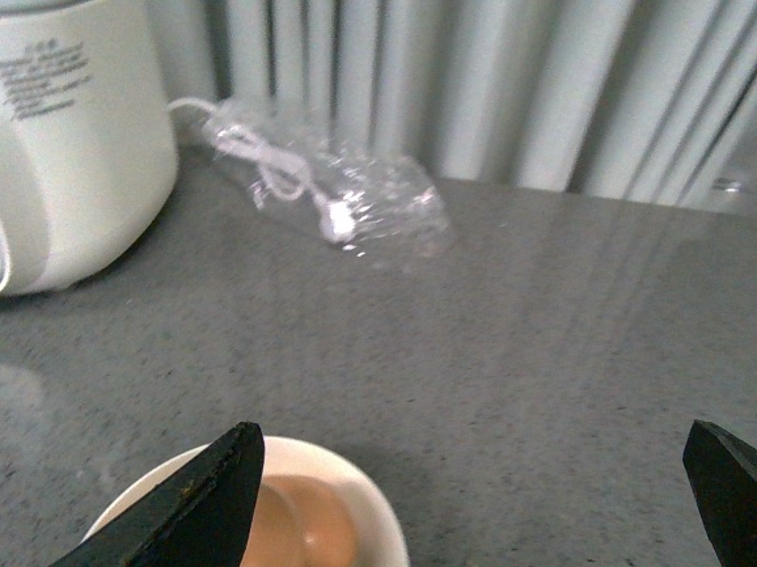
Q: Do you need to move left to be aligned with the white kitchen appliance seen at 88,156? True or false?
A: True.
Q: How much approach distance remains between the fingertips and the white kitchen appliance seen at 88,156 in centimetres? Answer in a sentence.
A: Projected onto the approach axis, the distance from the fingertips to the white kitchen appliance seen at 88,156 comes to 22 cm.
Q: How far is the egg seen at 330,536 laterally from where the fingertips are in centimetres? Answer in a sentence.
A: Centering the tool tip on the egg seen at 330,536 calls for a sideways translation of 4 cm to the left.
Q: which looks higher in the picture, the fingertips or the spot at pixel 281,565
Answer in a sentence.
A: The fingertips are higher in the picture.
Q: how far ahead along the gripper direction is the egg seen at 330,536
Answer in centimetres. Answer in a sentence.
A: In the gripper's forward direction, the gap from the tips to the egg seen at 330,536 measures 6 cm.
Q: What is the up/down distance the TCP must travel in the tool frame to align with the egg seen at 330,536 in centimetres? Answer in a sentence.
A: To line the gripper up with the egg seen at 330,536 in its own frame, it must move 11 cm down.
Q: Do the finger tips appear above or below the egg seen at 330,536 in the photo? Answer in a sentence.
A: In the photo, the finger tips are above the egg seen at 330,536.
